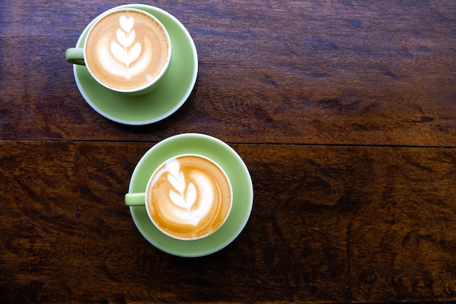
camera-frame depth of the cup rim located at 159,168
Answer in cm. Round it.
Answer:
70 cm
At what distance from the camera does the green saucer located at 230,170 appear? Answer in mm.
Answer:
741 mm
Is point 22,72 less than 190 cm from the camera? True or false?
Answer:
true
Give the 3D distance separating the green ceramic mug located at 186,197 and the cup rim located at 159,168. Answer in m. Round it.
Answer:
0.04 m
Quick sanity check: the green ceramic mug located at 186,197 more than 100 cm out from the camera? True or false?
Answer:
false
